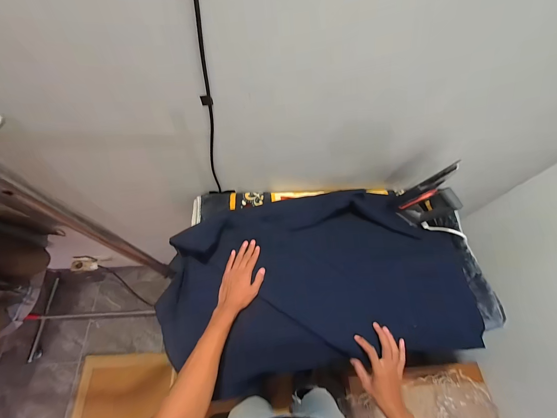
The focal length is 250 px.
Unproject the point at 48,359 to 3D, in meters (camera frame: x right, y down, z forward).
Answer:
(-1.248, 0.820, 1.355)

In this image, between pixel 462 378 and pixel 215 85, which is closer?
pixel 215 85

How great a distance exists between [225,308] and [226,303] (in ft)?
0.038

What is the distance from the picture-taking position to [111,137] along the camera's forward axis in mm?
686

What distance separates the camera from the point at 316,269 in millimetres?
702

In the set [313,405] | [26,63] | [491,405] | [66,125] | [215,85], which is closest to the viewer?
[215,85]

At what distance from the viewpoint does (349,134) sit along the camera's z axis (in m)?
0.523

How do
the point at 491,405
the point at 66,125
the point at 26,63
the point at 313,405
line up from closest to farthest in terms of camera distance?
the point at 26,63 < the point at 66,125 < the point at 313,405 < the point at 491,405

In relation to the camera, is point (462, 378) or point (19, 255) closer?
point (19, 255)

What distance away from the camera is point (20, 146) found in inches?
20.19

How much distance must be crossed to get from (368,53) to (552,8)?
0.352 metres

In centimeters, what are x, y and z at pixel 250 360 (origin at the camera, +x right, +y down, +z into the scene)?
(-7.2, 39.3, 64.5)

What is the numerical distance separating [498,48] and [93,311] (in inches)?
79.61

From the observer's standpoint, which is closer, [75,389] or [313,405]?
[313,405]

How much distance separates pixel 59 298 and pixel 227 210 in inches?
57.03

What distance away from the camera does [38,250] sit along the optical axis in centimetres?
89.7

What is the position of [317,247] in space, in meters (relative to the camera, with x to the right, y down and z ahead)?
(0.109, 0.109, 0.704)

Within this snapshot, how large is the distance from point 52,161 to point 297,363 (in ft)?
2.555

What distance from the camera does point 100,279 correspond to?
148.4 centimetres

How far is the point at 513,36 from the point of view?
0.512 meters

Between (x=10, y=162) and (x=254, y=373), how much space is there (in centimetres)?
71.8

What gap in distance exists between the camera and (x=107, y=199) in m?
0.717

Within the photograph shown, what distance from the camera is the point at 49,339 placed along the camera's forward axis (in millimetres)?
1379
